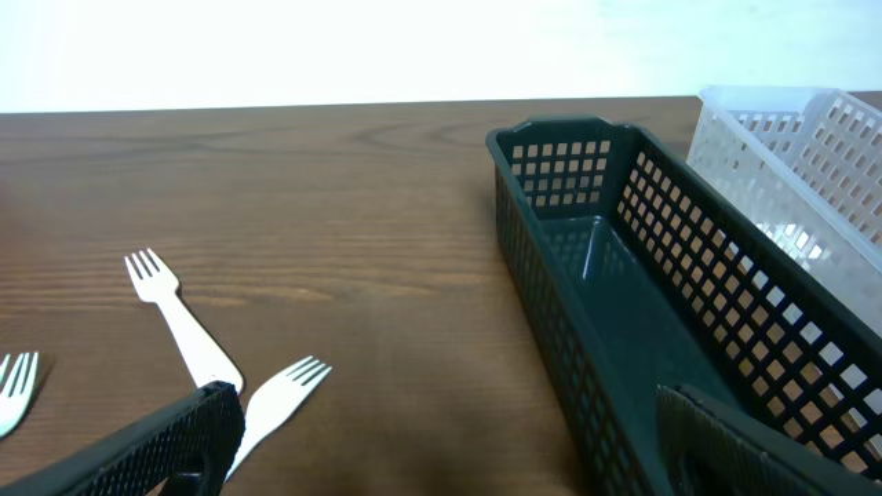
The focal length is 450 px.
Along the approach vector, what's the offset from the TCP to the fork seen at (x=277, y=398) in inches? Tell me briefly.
About 4.7 inches along the axis.
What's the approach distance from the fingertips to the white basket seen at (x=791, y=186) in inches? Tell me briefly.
8.0 inches.
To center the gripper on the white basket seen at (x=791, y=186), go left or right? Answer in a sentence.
I'm going with right.
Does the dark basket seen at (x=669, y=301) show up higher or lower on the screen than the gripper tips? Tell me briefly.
The dark basket seen at (x=669, y=301) is higher in the shot.
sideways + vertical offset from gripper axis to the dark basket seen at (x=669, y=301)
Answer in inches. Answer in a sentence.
The in-plane displacement from the gripper axis to the dark basket seen at (x=669, y=301) amounts to 6.3 inches to the right and 4.0 inches down.
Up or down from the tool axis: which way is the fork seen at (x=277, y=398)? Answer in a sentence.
In the end effector's frame, the vertical direction toward the fork seen at (x=277, y=398) is down.
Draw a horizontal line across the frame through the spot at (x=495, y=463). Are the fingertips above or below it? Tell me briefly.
In the frame, the fingertips are above the spot at (x=495, y=463).
